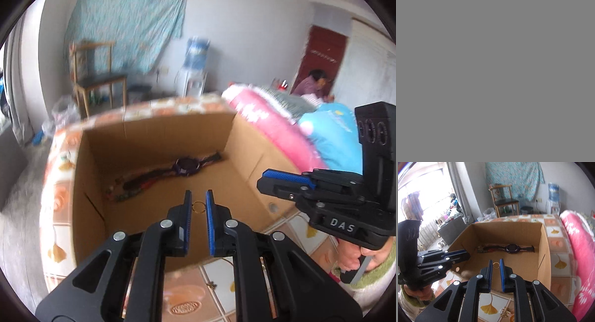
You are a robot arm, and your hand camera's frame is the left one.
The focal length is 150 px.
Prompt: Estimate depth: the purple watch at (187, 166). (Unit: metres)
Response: 0.292 metres

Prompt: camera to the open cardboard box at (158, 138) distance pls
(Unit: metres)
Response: 0.262 metres

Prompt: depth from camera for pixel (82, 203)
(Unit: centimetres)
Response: 13.3 centimetres

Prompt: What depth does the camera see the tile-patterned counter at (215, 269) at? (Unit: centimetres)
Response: 17.4 centimetres

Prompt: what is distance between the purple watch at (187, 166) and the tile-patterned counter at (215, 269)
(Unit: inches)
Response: 7.6 inches

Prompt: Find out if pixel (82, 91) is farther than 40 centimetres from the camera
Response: Yes

